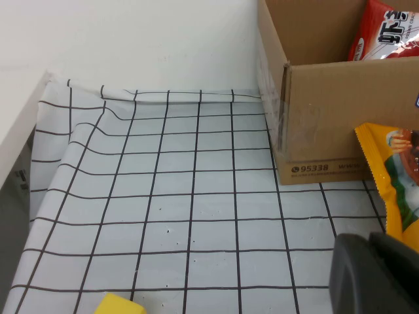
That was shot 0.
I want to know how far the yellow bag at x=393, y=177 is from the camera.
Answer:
340 mm.
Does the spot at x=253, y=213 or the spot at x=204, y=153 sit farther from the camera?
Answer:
The spot at x=204, y=153.
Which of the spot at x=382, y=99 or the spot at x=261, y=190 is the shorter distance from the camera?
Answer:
The spot at x=382, y=99.
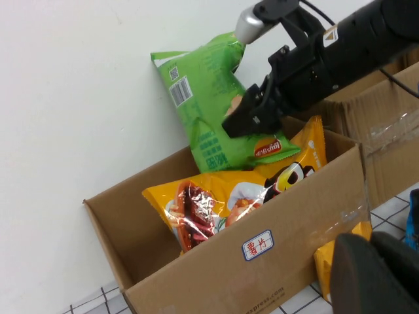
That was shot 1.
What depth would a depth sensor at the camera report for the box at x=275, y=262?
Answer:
455 mm.
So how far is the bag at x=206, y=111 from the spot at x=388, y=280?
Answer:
409 mm.
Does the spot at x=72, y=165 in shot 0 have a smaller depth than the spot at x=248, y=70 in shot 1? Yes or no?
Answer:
Yes.
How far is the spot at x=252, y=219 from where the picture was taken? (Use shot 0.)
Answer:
422 mm.
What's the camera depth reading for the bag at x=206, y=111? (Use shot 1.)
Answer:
483 mm.
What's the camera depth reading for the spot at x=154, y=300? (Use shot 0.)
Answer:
356 mm.
